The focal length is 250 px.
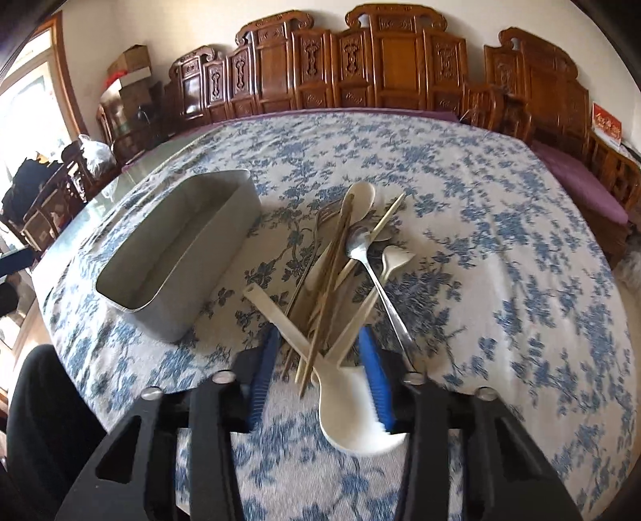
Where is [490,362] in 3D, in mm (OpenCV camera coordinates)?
(128, 69, 142)

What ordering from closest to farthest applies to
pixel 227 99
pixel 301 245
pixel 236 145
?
pixel 301 245 → pixel 236 145 → pixel 227 99

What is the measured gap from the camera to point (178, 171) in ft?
1.518

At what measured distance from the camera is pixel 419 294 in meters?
0.192

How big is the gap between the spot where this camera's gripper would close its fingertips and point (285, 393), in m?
0.059

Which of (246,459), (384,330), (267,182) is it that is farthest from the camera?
(267,182)

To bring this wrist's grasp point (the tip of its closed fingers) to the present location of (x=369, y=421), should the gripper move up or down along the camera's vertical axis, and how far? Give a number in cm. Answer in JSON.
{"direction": "down", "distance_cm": 5.3}

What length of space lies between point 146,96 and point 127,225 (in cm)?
191.1

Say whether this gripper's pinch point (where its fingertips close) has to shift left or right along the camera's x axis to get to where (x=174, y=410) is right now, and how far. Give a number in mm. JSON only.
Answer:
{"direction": "left", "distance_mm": 49}

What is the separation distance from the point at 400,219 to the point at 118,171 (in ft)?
6.438

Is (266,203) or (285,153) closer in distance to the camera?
(266,203)

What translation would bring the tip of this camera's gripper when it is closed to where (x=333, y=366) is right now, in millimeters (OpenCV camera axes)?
(9, 29, 29)

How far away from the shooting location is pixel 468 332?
162mm

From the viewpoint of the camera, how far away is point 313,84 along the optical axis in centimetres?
106.5

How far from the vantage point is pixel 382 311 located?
0.616ft

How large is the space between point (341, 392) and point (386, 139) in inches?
17.75

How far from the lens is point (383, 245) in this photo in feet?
0.764

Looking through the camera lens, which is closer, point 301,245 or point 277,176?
point 301,245

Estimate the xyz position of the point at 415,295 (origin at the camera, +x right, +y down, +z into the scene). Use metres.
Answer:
(0.079, 0.021, 0.192)

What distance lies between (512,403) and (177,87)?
227.3cm

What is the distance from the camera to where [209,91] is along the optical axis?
4.112 feet

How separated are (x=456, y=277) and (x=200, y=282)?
230mm

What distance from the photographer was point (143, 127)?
1273 mm

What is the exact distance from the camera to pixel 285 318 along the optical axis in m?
0.169

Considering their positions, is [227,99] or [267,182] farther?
[227,99]

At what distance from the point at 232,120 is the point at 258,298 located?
5.159 ft

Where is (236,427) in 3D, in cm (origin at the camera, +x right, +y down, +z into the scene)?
(-2.6, 5.0, 6.4)
